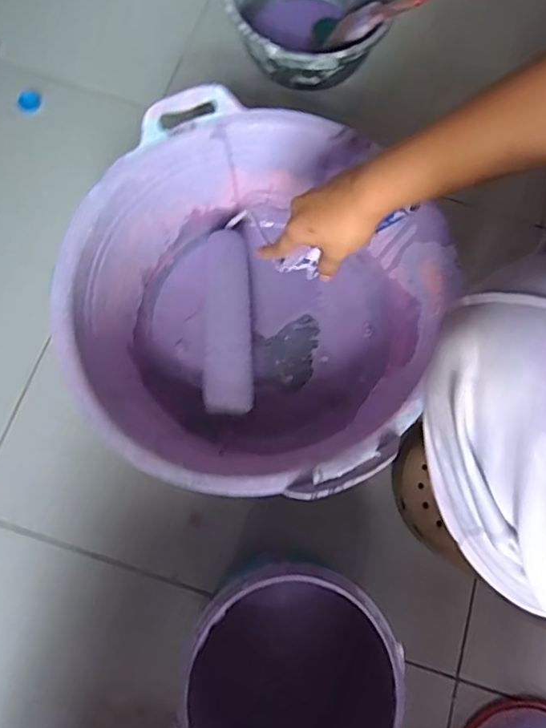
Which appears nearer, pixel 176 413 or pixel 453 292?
pixel 453 292

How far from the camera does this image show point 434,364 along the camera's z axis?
26.9cm

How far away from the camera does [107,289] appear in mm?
648

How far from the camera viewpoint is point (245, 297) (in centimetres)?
65.2

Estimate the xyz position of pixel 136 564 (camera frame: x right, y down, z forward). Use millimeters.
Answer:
(-158, 230, 668)

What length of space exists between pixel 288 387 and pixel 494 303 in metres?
0.471

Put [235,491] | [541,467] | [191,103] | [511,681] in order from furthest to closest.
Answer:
1. [511,681]
2. [191,103]
3. [235,491]
4. [541,467]

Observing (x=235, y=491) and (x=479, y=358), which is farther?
(x=235, y=491)

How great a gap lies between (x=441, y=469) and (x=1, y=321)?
2.061ft

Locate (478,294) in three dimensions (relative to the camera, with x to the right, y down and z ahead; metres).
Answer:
(0.098, -0.034, 0.252)

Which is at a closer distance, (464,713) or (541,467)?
(541,467)

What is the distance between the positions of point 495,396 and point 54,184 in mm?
736

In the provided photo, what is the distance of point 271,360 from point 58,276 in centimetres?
28.3

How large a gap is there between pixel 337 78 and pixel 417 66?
356mm

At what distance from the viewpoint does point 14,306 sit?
0.729 metres

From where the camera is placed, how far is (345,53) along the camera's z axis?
0.691 metres

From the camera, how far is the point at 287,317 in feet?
2.380

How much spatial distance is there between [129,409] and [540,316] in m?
0.448

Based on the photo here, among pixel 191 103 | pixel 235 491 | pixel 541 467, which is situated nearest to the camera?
pixel 541 467

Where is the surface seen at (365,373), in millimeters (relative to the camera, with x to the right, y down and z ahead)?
(121, 8, 698)

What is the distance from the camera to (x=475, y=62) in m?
0.976

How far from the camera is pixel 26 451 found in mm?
691

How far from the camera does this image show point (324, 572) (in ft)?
1.611
